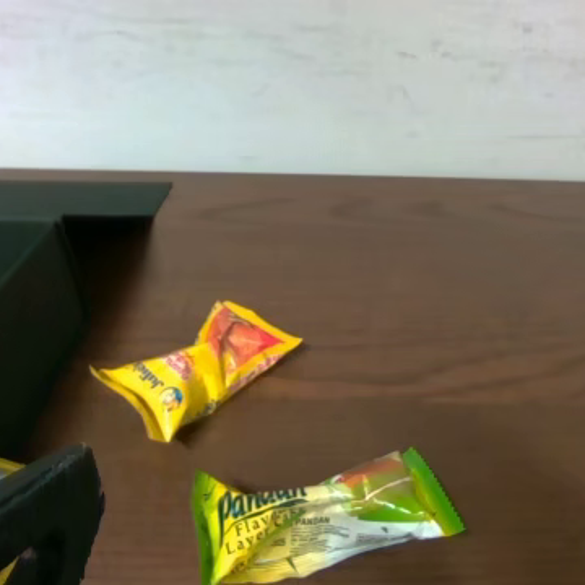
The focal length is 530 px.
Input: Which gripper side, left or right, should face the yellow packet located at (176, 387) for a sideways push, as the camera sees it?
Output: left
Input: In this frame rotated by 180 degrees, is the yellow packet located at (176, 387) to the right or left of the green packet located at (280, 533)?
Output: right
